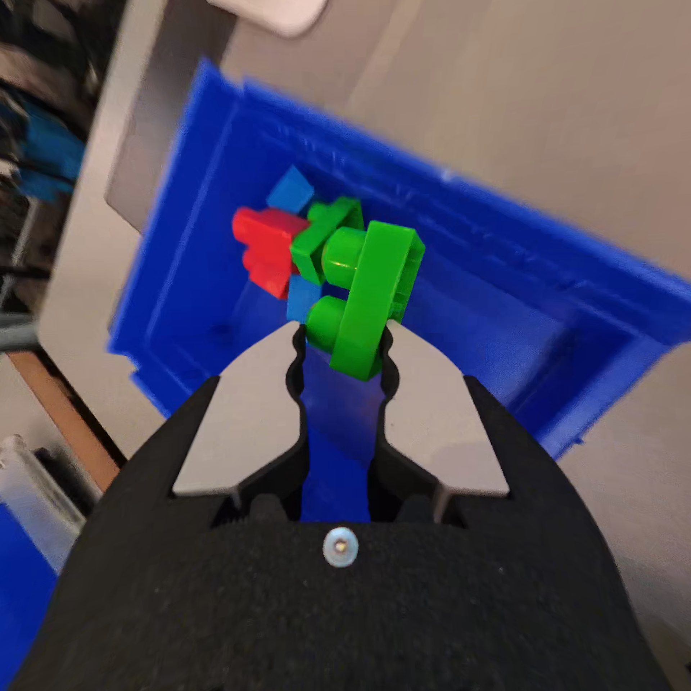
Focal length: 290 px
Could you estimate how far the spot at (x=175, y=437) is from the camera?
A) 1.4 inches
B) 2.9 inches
B)
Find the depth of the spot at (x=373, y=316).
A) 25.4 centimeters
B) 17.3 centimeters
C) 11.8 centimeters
C)
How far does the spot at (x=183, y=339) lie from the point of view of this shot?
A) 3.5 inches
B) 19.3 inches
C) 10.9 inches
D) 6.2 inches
C)
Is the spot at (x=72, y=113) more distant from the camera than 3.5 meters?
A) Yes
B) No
B)
